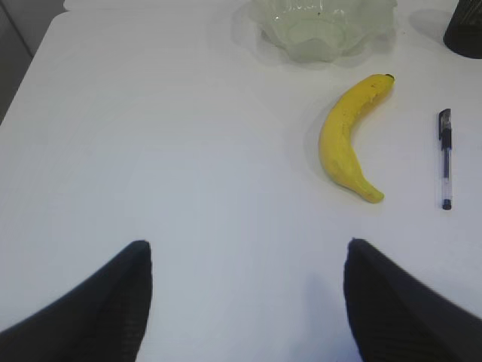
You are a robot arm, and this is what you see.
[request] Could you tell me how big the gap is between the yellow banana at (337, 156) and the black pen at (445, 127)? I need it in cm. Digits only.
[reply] 6.3
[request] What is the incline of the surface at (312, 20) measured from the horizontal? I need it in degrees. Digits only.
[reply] 3
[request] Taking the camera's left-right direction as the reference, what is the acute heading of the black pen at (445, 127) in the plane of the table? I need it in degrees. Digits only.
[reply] 74
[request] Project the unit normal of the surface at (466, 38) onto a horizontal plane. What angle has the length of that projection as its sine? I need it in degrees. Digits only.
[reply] 81
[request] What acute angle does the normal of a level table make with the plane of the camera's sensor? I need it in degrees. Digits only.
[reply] 55
